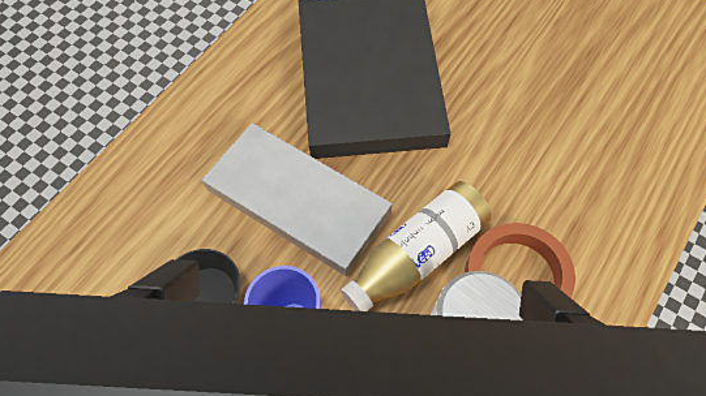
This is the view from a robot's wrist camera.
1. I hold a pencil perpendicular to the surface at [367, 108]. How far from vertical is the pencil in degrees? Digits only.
0
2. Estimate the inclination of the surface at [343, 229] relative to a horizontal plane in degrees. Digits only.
0
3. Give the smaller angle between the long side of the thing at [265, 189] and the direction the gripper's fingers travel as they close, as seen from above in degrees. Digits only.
30
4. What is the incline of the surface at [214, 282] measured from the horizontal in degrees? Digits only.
0
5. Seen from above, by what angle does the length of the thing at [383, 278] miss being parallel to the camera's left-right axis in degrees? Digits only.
40
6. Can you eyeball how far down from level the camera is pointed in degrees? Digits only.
63
